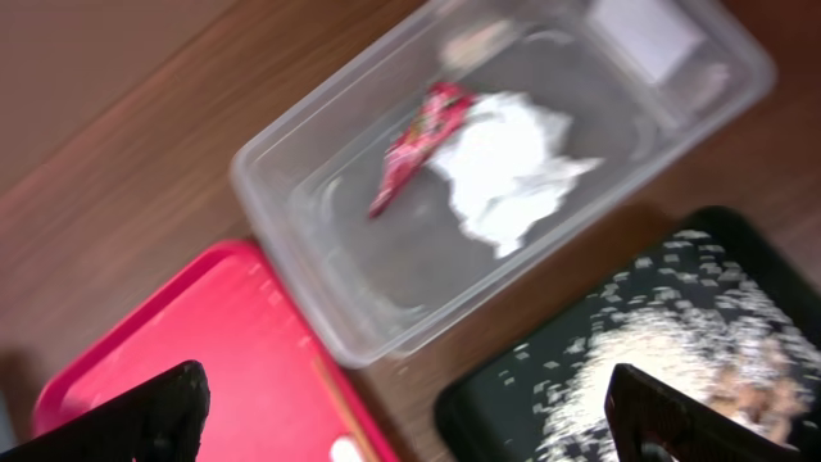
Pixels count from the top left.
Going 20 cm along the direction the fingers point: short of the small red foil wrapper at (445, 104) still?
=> yes
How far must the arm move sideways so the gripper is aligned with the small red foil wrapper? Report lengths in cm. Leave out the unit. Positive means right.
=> 3.1
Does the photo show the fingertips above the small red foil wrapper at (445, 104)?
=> no
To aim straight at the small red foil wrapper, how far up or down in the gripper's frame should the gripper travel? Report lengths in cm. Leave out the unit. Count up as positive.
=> 2.1
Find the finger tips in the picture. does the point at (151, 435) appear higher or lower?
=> lower
